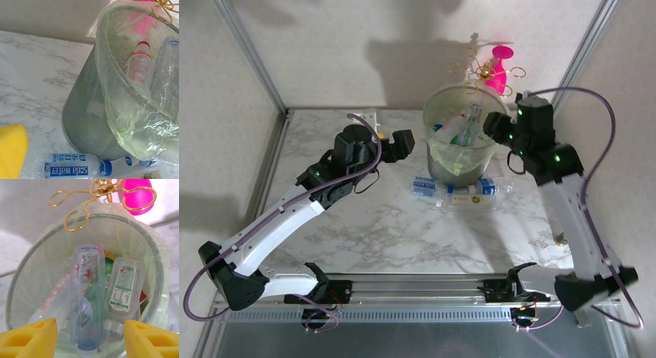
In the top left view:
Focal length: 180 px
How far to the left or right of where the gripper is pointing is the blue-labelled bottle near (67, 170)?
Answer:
3.2 inches left
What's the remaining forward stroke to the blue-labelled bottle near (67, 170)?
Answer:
around 5.6 inches
